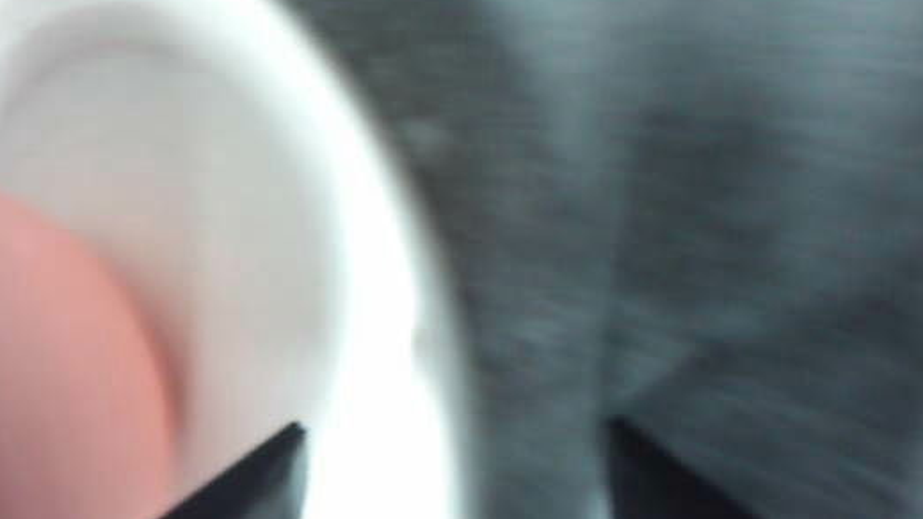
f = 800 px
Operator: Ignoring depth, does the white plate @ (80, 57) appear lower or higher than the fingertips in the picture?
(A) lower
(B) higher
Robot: B
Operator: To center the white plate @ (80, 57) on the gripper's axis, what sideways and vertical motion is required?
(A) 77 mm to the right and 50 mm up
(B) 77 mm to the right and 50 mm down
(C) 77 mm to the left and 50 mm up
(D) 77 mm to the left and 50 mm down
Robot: C
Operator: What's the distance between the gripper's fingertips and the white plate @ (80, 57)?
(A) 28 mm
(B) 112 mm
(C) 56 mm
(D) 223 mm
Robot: B
